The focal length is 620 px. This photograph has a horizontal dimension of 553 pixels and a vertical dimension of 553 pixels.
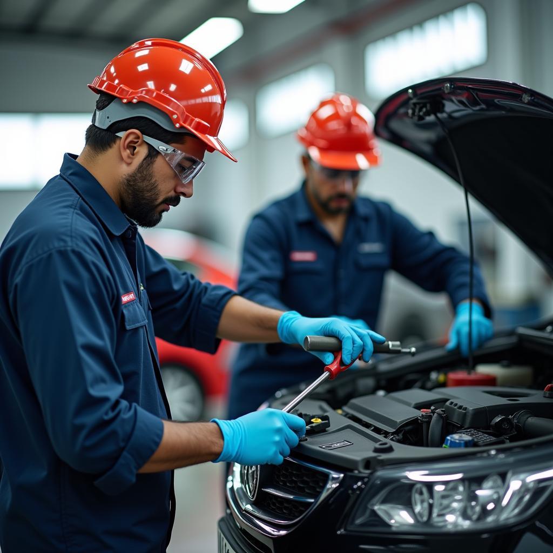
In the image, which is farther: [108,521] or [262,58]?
[262,58]

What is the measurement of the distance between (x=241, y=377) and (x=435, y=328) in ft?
12.5

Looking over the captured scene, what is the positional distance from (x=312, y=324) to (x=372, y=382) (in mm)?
412

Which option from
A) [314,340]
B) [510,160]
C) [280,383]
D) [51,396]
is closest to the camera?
[51,396]

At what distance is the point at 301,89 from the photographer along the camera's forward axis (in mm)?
10484

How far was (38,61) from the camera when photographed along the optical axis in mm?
10648

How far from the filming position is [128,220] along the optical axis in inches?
58.4

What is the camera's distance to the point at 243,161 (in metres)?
12.7

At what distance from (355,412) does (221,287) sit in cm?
59

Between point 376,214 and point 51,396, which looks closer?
point 51,396

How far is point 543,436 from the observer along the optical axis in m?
1.34

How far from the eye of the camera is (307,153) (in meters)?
2.69

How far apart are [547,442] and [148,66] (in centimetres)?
120

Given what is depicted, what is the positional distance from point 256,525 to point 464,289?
4.71 ft

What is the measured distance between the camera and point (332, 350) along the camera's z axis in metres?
1.68

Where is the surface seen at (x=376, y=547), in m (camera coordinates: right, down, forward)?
(0.19, 0.52, 1.18)

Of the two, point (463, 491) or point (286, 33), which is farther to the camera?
point (286, 33)

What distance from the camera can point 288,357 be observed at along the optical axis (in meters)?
2.47

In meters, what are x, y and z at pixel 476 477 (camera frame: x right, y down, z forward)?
(0.38, 0.38, 1.18)

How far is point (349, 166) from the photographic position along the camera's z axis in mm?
2553

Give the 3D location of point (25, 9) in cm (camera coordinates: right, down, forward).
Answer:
(-371, -393, 914)

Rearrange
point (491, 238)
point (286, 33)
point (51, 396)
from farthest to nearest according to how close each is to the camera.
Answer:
point (286, 33) → point (491, 238) → point (51, 396)

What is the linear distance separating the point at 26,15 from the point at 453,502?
10141 millimetres
